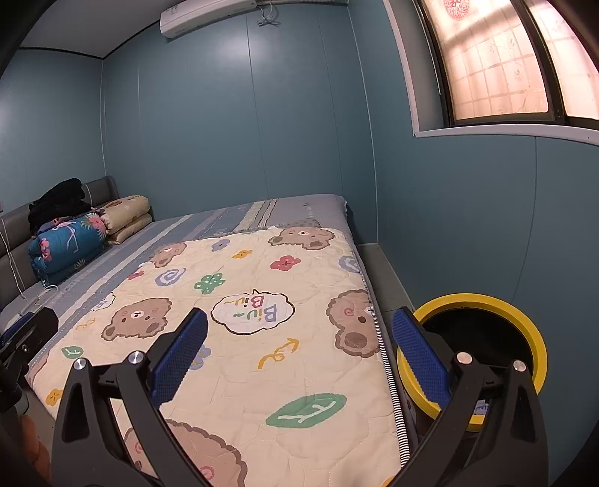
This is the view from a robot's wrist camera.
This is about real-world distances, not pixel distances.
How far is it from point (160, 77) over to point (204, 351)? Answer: about 234 cm
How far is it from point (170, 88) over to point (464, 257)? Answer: about 241 cm
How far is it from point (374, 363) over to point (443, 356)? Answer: about 27 cm
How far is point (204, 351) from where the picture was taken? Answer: about 38 cm
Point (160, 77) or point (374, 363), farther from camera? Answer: point (160, 77)
